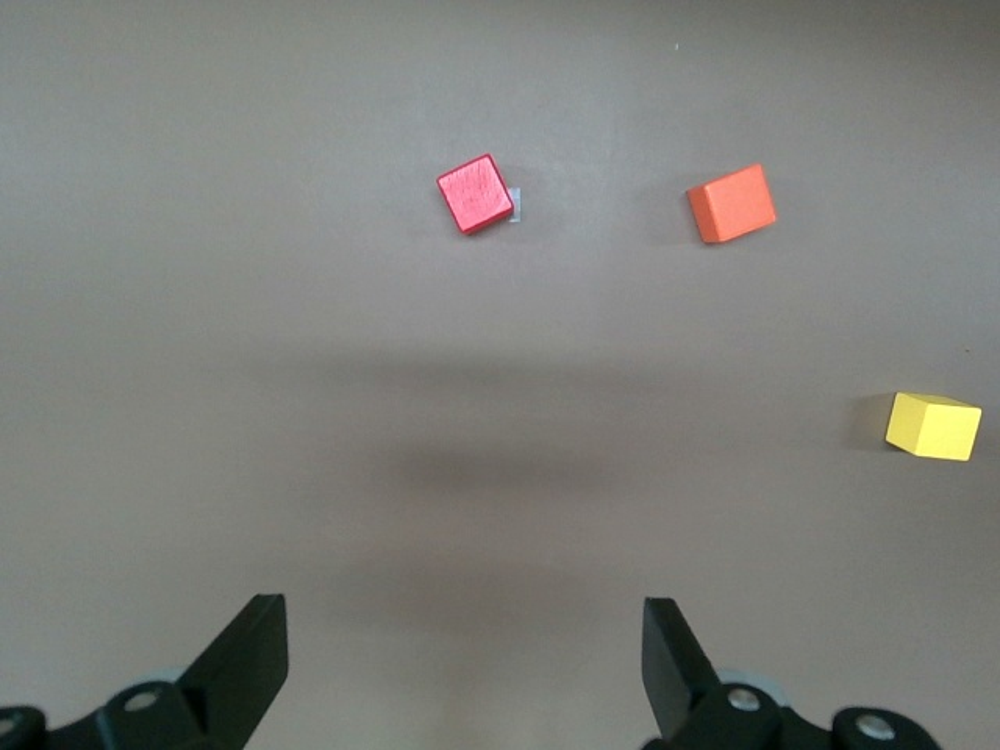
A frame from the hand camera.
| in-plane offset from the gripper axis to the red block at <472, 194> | left: 17 mm and up: 185 mm |
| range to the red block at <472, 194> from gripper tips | 394 mm |
